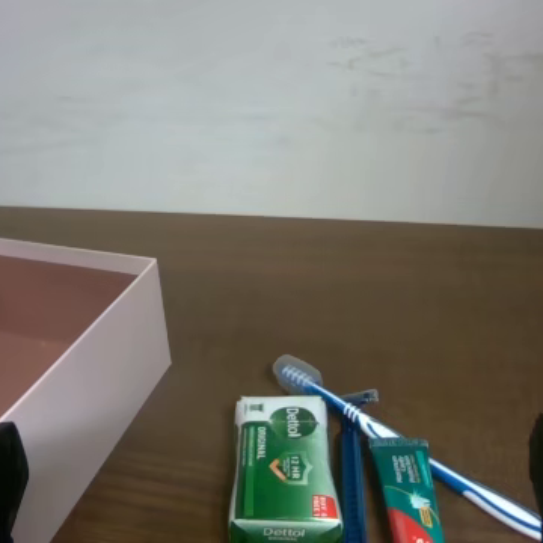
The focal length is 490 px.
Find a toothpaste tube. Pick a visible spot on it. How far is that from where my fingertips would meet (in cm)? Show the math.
Where the fingertips would meet: pixel (258, 449), depth ≈ 9.5 cm
Toothpaste tube: pixel (400, 453), depth ≈ 28.1 cm
Forward = object depth - fingertip depth = 28.1 - 9.5 = 18.6 cm
Right of the fingertips ≈ 8.1 cm
Down from the fingertips ≈ 7.1 cm
Straight-line distance = √(forward² + right² + down²) = √(18.6² + 8.1² + 7.1²) = 21.5 cm
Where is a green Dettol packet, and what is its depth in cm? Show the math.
Position in the image: (285, 510)
Edge pixels: (237, 469), (329, 469)
Apparent size = 329 - 237 = 92 px
Actual size ≈ 4.8 cm
Distance = focal length × actual size / apparent size = 490 × 4.8 / 92 = 25.6 cm
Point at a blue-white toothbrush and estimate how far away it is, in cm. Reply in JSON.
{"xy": [299, 377], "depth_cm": 33.3}
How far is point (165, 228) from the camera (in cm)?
60.9
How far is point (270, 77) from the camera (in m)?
0.556
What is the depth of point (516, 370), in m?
0.370
